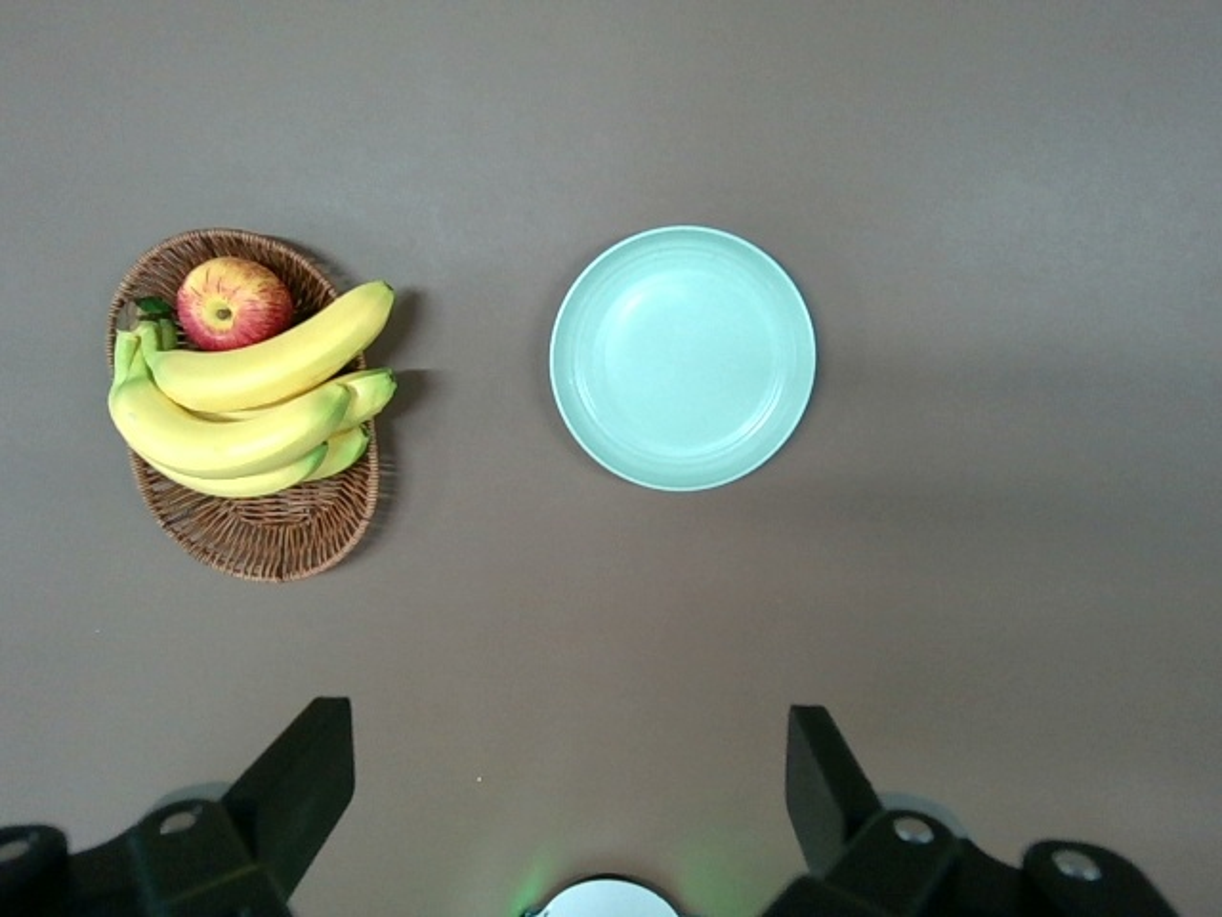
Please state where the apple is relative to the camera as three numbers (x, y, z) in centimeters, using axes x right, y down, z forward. (-26.7, -11.4, 51.6)
